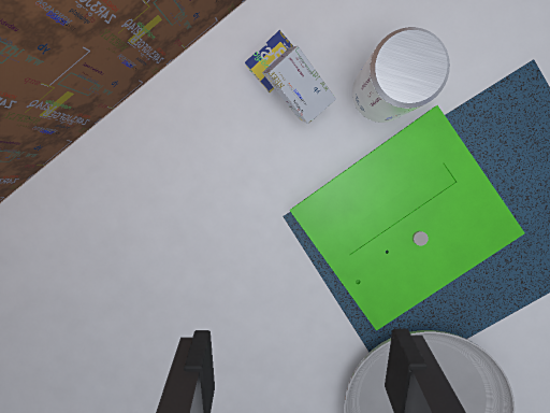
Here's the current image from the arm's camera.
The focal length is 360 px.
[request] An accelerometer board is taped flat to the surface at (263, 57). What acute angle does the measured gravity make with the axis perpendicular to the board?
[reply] About 0 degrees.
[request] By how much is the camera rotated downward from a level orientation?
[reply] About 84 degrees.
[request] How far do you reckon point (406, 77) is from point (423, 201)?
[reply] About 171 mm.
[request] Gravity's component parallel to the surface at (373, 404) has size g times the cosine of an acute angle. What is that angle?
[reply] About 90 degrees.
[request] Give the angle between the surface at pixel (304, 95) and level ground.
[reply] About 20 degrees.
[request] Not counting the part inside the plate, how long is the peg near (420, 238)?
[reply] About 6 mm.
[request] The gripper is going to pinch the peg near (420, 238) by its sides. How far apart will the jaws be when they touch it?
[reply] About 17 mm.
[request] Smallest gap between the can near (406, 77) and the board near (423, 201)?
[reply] About 15 mm.
